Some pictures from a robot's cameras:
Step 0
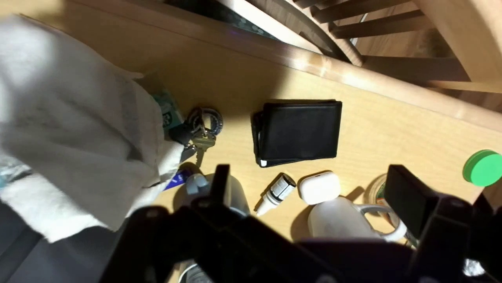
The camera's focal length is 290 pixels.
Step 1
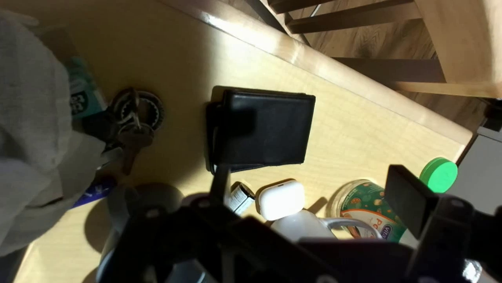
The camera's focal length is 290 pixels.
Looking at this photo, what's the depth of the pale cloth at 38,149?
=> 15.2 cm
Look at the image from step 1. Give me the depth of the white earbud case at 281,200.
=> 35.6 cm
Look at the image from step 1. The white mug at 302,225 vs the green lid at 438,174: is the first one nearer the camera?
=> yes
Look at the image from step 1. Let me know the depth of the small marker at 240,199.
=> 33.1 cm
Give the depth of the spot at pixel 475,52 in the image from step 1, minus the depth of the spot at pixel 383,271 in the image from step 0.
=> 19.6 cm
